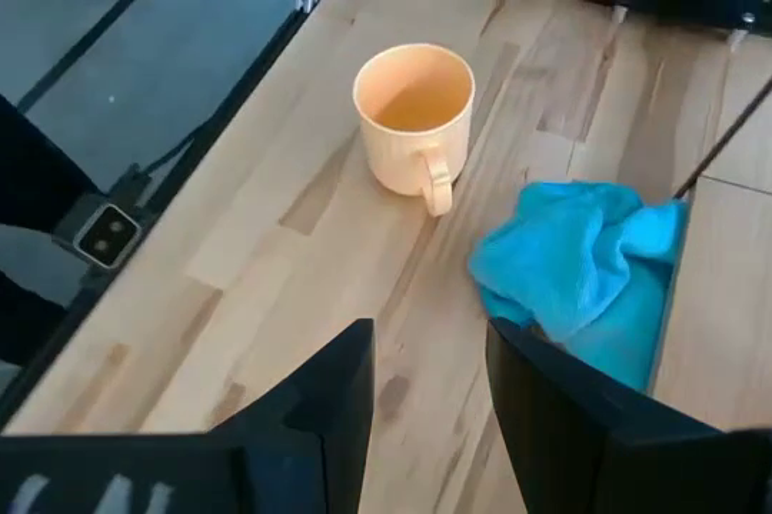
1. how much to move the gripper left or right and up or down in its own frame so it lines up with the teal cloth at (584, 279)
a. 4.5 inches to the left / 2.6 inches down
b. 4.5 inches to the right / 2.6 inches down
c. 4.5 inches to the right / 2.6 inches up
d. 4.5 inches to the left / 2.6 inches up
b. 4.5 inches to the right / 2.6 inches down
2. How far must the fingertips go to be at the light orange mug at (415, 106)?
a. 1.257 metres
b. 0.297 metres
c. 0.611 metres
b. 0.297 metres
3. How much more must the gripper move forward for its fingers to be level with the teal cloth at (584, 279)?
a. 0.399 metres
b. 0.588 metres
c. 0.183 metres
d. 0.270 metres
c. 0.183 metres
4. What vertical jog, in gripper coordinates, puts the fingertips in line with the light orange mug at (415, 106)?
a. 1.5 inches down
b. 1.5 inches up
b. 1.5 inches up
